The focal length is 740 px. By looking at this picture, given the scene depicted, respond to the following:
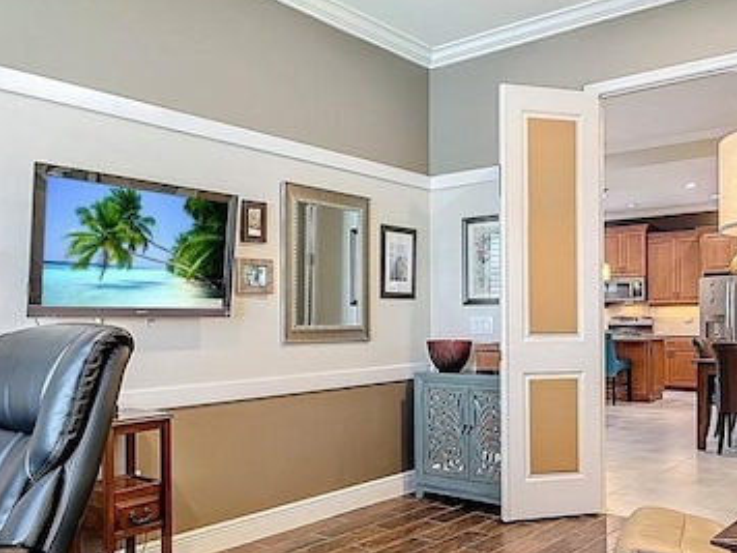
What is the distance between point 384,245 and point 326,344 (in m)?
0.84

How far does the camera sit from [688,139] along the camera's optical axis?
7353 mm

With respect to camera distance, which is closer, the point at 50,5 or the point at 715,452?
the point at 50,5

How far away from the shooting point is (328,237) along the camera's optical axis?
4.46 metres

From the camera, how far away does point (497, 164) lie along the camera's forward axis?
16.3 feet

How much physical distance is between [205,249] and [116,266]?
20.0 inches

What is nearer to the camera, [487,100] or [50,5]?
[50,5]

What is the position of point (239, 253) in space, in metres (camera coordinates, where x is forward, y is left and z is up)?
(3.92, 0.69, 0.12)

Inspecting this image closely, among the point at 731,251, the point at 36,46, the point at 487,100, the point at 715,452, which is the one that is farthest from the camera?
the point at 731,251

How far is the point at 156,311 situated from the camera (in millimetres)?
3415

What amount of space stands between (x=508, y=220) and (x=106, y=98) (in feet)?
7.48

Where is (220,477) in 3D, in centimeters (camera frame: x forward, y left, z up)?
(375, 76, -104)

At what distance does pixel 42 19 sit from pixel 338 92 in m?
1.88

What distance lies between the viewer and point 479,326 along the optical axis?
502cm

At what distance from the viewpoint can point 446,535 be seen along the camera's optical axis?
13.1ft

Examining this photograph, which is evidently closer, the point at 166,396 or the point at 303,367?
the point at 166,396

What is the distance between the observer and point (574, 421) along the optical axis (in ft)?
14.3

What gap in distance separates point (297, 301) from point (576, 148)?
1905 mm

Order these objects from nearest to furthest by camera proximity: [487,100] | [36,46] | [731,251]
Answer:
[36,46], [487,100], [731,251]

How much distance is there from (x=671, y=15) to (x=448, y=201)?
5.84ft

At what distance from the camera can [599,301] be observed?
445 centimetres

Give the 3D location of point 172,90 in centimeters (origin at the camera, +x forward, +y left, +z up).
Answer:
(365, 96, 91)

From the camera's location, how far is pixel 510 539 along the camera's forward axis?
3924 mm
